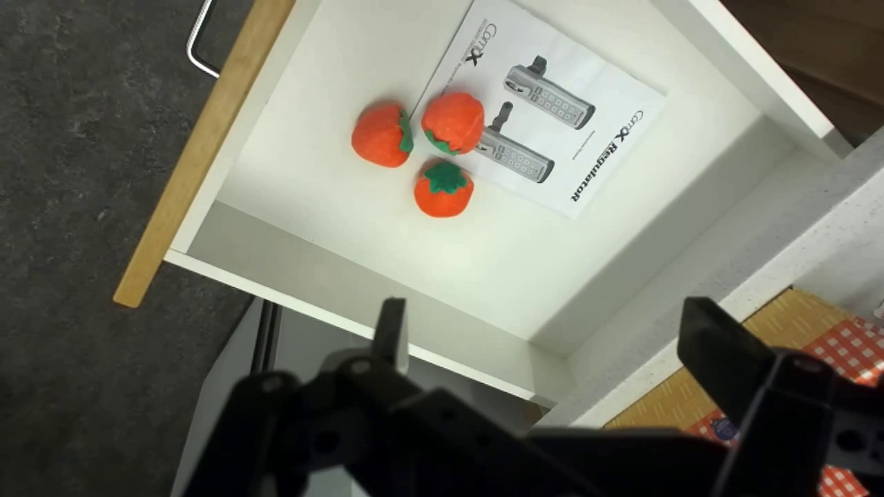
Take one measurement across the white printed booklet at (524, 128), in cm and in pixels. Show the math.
Real size ≈ 14.6 cm
Edges: (493, 182), (575, 41)
Size in pixels = √((575 − 493)² + (182 − 41)²) = 163 px
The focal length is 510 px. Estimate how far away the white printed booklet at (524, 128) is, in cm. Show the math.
Depth = focal length × real size / size in pixels = 510 × 14.6 / 163 = 45.7 cm
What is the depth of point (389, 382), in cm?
11.0
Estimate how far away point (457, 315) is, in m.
0.592
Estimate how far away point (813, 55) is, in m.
0.466
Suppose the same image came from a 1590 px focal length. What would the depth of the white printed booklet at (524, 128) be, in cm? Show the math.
Depth = focal length × real size / size in pixels = 1590 × 14.6 / 163 = 142.4 cm
